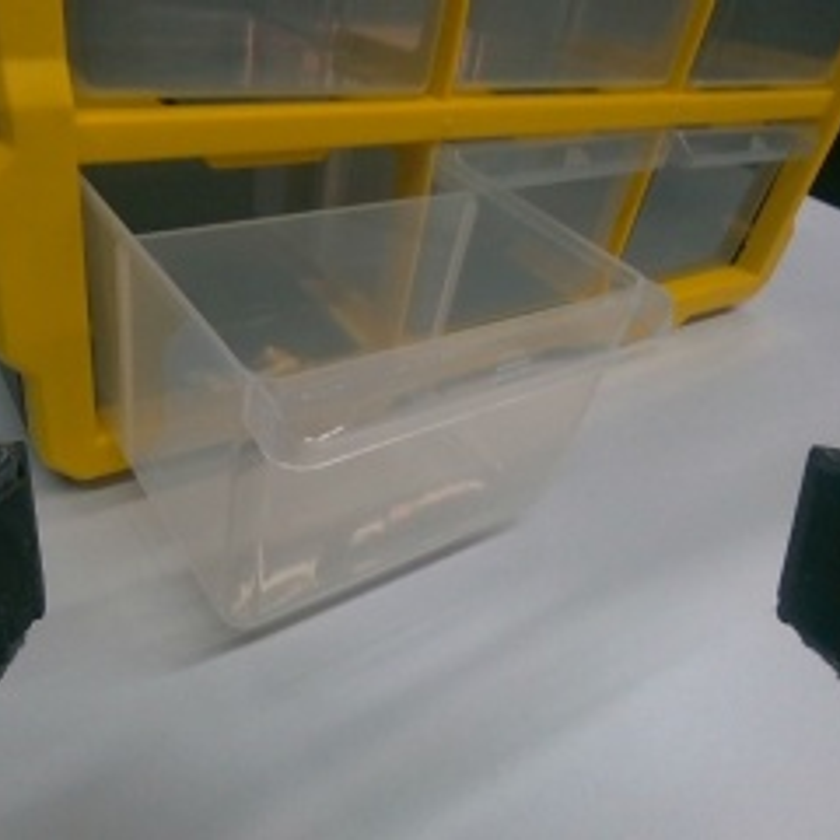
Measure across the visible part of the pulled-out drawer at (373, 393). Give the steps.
Real span ≈ 10.7 cm
Endpoints: (370, 578), (377, 203)
Span in pixels = √((377 - 370)² + (578 - 203)²) = 375 px
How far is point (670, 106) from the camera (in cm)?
30.4
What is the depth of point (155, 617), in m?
0.22
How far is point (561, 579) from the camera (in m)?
0.25
